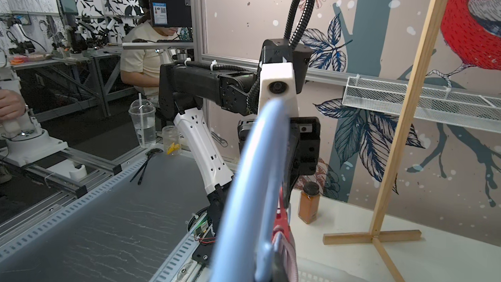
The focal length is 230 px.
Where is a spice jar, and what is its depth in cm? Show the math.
Position in the image: (309, 202)
Endpoints: (305, 222), (312, 181)
Size in the image = sqrt((312 - 305)^2 + (222 - 181)^2) = 42 px
Real size: about 11.2 cm
Distance from the camera = focal length * real size / size in the image = 230 * 11.2 / 42 = 61.3 cm
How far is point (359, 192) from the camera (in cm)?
78.0
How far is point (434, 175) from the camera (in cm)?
67.8
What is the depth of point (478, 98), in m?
0.545
